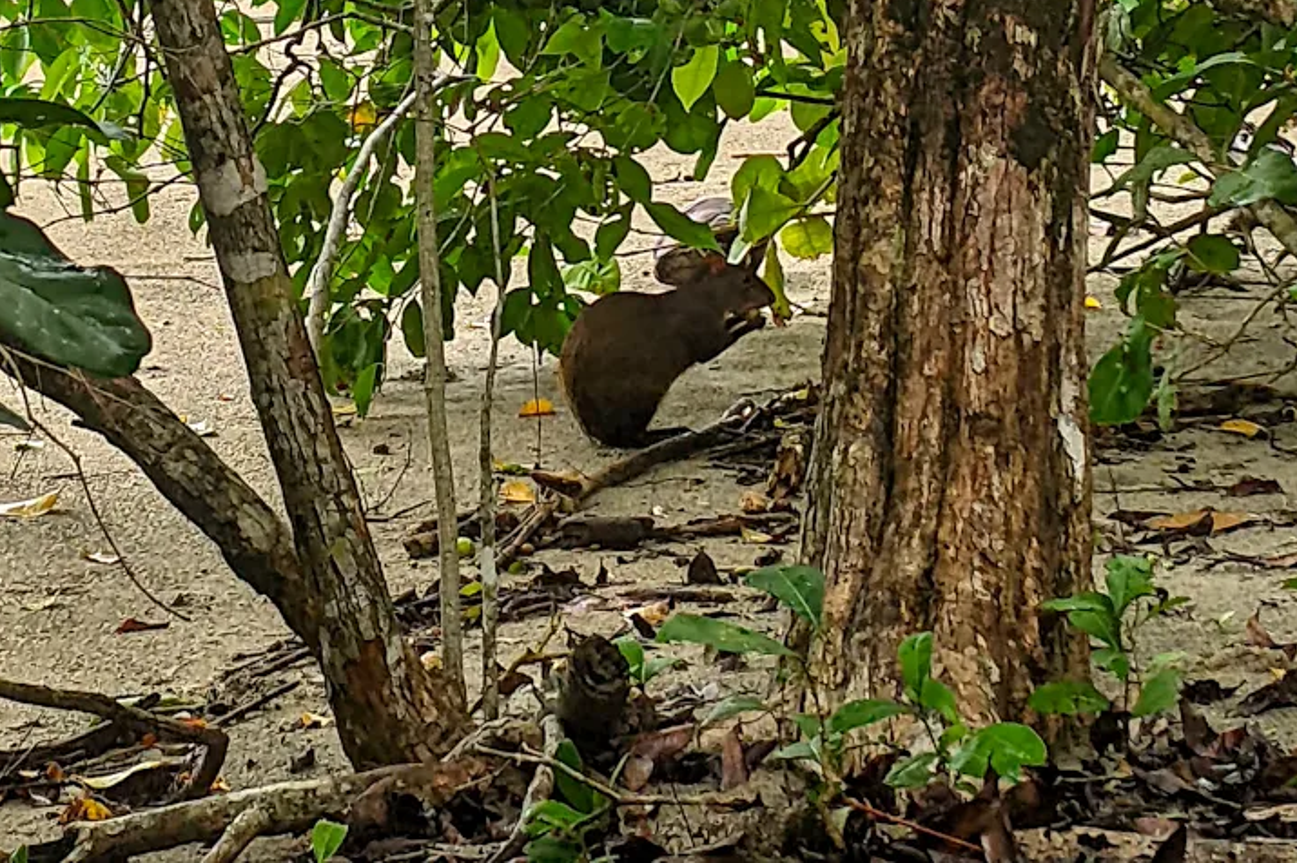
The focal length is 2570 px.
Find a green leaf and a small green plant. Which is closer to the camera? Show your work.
Green leaf: pixel (39, 290), depth ~ 205.4 cm
Small green plant: pixel (864, 715), depth ~ 268.5 cm
Depths: 205.4 < 268.5
Closer to the camera: green leaf
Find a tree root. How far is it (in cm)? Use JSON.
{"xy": [64, 702], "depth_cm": 332.1}
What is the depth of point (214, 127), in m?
2.91
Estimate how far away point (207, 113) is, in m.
2.90
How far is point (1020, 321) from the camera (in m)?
2.90
